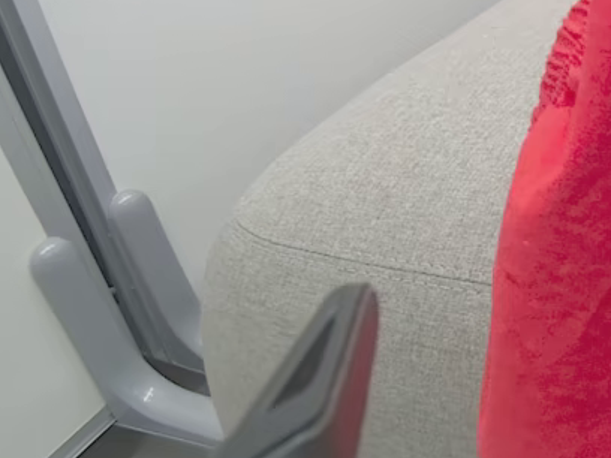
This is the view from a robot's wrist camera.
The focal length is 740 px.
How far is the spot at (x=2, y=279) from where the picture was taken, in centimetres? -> Depth: 64.5 centimetres.
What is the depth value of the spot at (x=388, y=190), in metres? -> 0.365 metres, roughly.
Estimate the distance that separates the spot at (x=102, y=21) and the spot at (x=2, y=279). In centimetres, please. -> My estimate is 22.1 centimetres.
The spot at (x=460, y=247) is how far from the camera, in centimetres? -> Estimated at 31.7 centimetres.
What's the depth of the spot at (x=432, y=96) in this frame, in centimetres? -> The depth is 43.3 centimetres.
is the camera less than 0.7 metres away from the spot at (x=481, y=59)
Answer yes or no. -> yes
